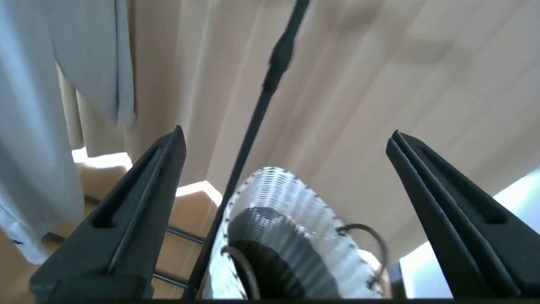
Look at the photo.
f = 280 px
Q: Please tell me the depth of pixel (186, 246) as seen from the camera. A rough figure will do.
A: 87 cm.
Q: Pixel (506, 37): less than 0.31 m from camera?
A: No.
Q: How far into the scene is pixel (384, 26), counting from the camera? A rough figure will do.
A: 59 cm.
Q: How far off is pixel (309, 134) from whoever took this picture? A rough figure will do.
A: 82 cm.
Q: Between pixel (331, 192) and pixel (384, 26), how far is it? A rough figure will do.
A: 58 cm.
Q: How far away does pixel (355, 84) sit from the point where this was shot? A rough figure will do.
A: 69 cm.
